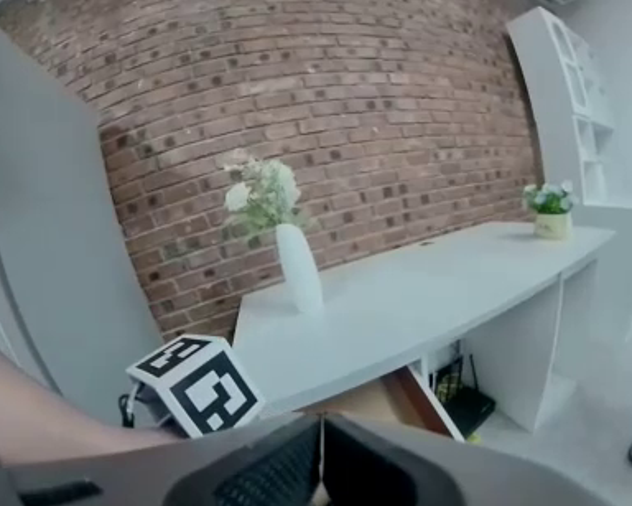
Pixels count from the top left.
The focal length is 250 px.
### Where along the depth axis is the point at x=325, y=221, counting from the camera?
92.7 cm or so.

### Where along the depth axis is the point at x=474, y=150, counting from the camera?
109.3 cm or so.

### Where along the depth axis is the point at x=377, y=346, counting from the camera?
36.5 cm or so.

